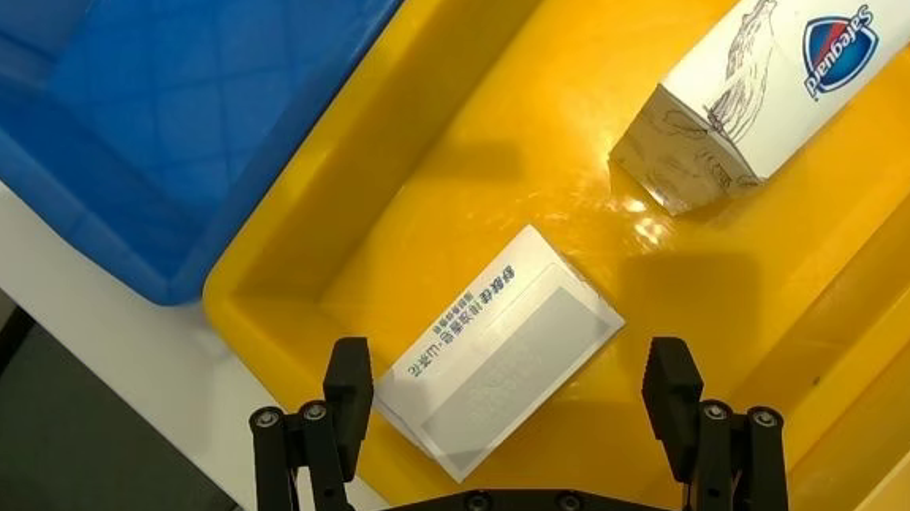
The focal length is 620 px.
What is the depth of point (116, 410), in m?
1.141
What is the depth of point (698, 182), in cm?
18.4
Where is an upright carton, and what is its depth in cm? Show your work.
Location: (750, 78)
Edge pixels: (731, 10), (834, 115)
Size in the image = √((834 - 731)² + (115 - 10)²) = 147 px
Actual size ≈ 3.4 cm
Distance from the camera = focal length · actual size / size in the image = 620 · 3.4 / 147 = 14.3 cm
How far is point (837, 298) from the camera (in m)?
0.218
